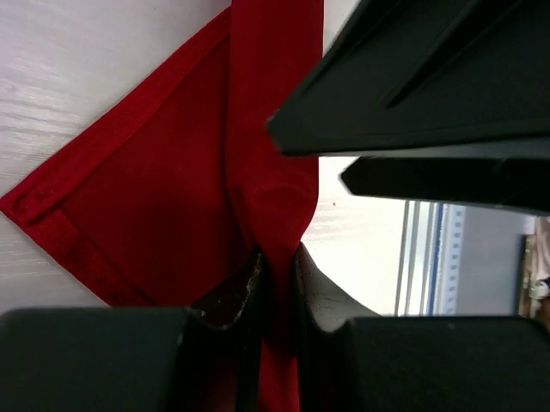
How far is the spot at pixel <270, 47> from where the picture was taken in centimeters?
Around 13.2 centimetres.

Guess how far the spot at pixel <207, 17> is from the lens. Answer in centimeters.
I'd say 12.6 centimetres.

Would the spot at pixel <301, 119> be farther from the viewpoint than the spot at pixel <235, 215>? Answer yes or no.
No.

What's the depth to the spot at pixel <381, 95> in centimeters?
8.3 centimetres, roughly.

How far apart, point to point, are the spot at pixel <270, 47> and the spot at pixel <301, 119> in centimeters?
roughly 5.4 centimetres

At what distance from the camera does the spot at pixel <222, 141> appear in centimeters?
13.1 centimetres from the camera.

